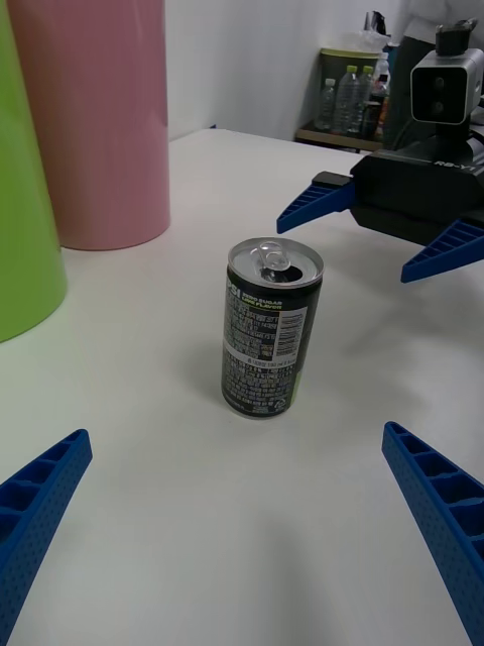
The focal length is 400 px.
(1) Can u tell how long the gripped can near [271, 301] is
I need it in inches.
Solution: Looks like 4.4 in.
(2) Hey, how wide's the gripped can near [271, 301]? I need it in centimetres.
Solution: Probably around 4.9 cm.
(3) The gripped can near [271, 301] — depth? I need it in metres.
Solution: Maybe 0.199 m.
